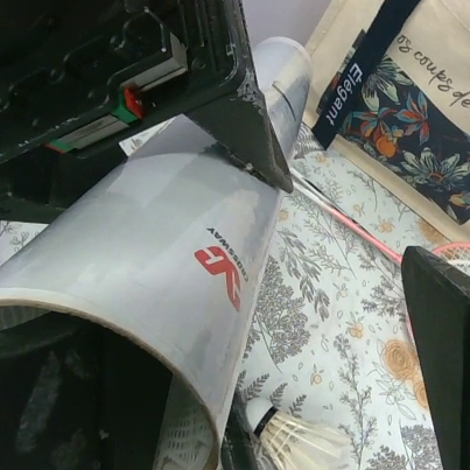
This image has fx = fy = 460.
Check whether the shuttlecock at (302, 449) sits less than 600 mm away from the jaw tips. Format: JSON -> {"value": true}
